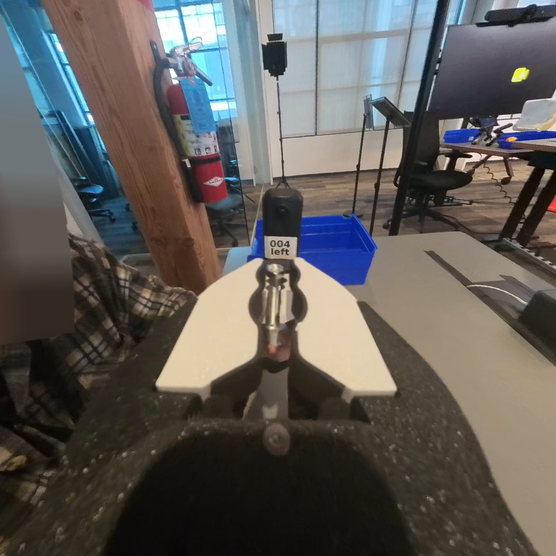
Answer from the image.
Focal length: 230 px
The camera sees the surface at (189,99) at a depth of 589 mm.
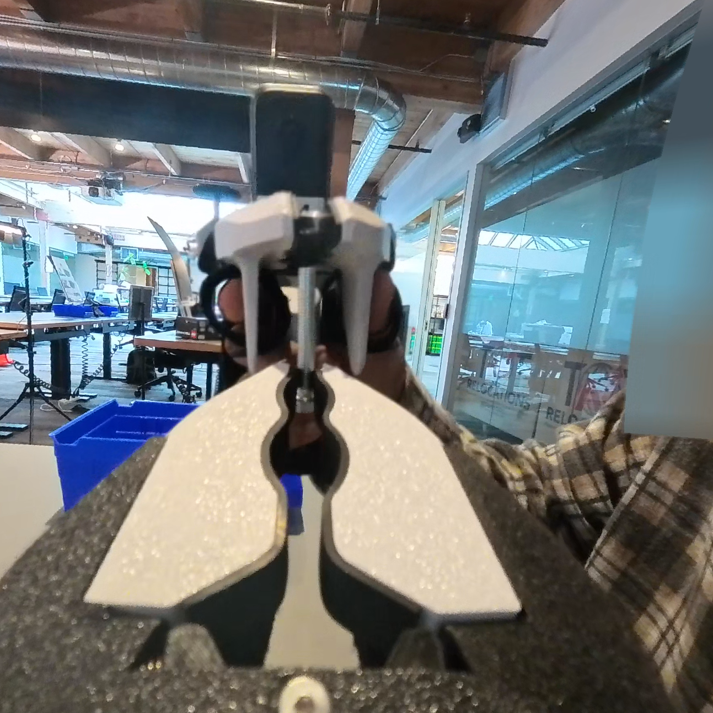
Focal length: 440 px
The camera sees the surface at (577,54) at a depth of 3000 mm.
